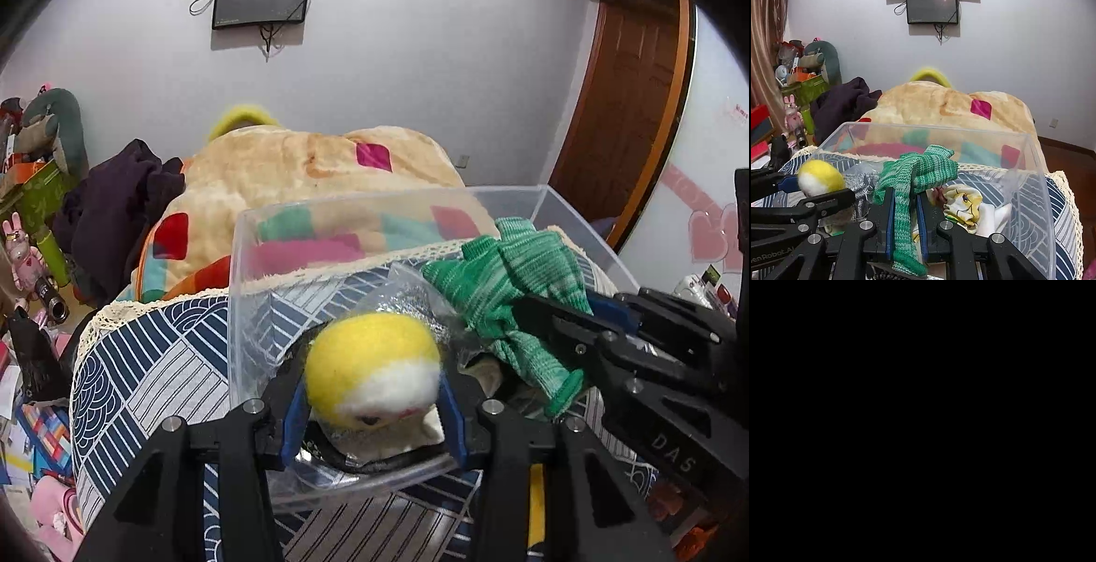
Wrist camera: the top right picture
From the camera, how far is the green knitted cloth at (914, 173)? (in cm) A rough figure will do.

Its depth is about 11 cm.

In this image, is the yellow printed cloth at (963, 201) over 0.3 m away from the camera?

No.

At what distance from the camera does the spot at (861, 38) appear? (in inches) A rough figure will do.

Close to 50 in.

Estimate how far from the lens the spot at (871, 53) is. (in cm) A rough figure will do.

Looks like 134 cm.

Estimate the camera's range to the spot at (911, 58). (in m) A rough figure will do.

I'd estimate 1.32 m.

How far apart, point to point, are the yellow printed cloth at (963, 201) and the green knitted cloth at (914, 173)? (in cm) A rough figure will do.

4 cm

